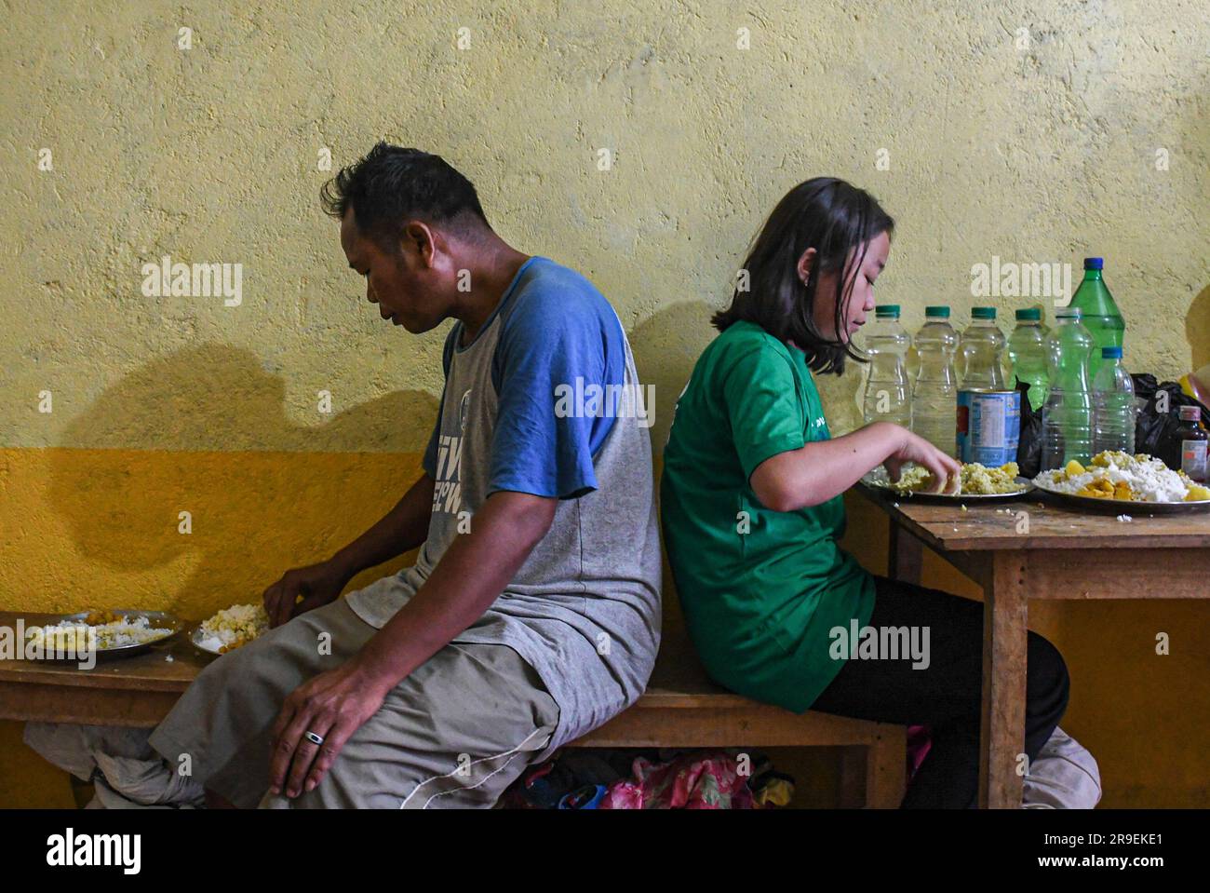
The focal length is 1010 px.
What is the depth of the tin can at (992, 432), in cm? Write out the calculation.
Edges: (988, 389), (988, 467)
Physical size ≈ 16.1 cm
Size in pixels = 467 - 389 = 78 px
Depth = focal length * physical size / size in pixels = 1010 * 16.1 / 78 = 208.5 cm
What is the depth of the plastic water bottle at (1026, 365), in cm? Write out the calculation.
Edges: (1028, 307), (1032, 411)
Physical size ≈ 24.5 cm
Size in pixels = sqrt((1032 - 1028)^2 + (411 - 307)^2) = 104 px
Depth = focal length * physical size / size in pixels = 1010 * 24.5 / 104 = 237.9 cm
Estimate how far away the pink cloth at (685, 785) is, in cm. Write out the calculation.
Edges: (600, 801), (754, 801)
Physical size ≈ 31.8 cm
Size in pixels = 754 - 600 = 154 px
Depth = focal length * physical size / size in pixels = 1010 * 31.8 / 154 = 208.6 cm
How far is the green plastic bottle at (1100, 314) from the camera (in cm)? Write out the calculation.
Edges: (1098, 257), (1089, 373)
Physical size ≈ 27.3 cm
Size in pixels = sqrt((1098 - 1089)^2 + (373 - 257)^2) = 116 px
Depth = focal length * physical size / size in pixels = 1010 * 27.3 / 116 = 237.7 cm
